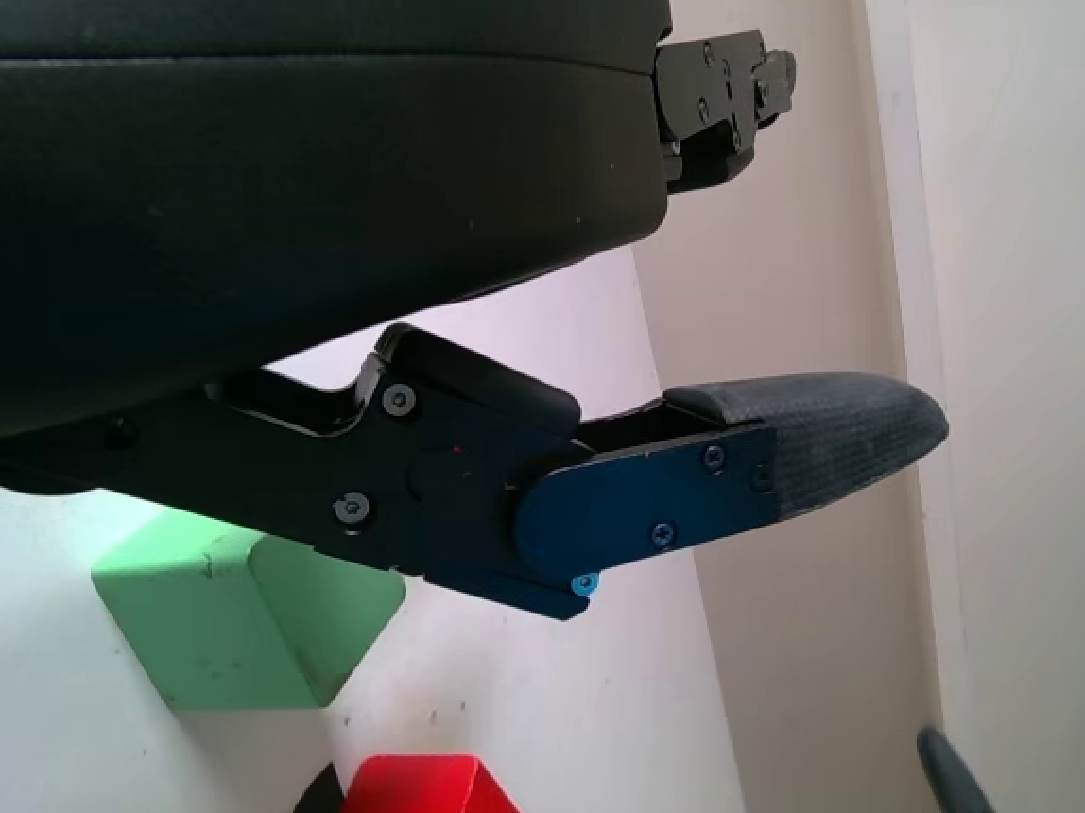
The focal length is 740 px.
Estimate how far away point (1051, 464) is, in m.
0.68
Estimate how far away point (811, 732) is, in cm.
76.3
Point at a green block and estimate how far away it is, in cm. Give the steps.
Location: (237, 600)
Endpoints: (95, 587), (359, 659)
Size in the image = sqrt((359 - 95)**2 + (659 - 587)**2) = 274 px
Real size ~ 6.4 cm
Depth = focal length * real size / size in the image = 740 * 6.4 / 274 = 17.3 cm
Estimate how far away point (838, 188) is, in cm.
59.4
